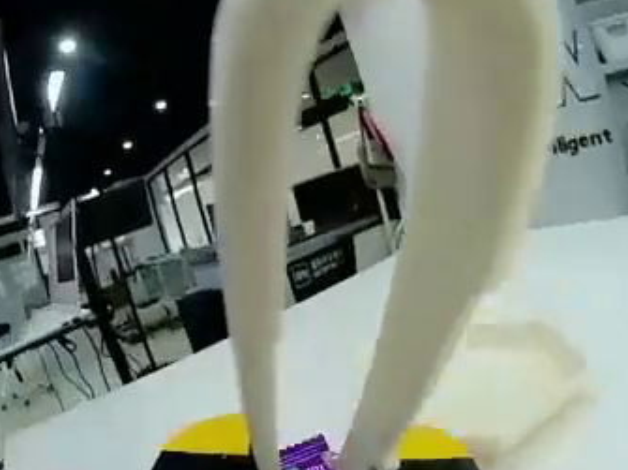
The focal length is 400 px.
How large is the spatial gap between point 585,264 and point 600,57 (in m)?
1.636

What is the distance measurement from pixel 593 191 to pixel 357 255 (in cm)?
167.3

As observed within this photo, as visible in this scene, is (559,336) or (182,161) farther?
(182,161)

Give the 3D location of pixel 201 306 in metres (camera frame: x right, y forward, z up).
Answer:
(-0.756, 2.563, -0.480)

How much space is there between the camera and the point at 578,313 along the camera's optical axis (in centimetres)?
42.6

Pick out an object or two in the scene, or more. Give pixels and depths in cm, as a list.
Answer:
- shallow beige container (522, 373): 33.5 cm

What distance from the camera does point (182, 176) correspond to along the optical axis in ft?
16.567

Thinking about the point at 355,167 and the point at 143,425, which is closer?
the point at 143,425

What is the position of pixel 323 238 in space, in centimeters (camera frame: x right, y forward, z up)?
(5.8, 243.2, -2.4)

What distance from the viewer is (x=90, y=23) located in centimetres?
248.2

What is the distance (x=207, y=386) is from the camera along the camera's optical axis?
0.555 meters

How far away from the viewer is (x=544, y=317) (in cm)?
45.5

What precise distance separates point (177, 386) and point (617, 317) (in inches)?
25.22

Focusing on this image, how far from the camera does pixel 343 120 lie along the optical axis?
3.711m

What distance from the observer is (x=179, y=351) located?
310.6 centimetres

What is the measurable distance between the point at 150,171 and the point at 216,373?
502.2cm

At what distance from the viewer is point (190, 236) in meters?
5.029

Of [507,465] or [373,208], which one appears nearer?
[507,465]
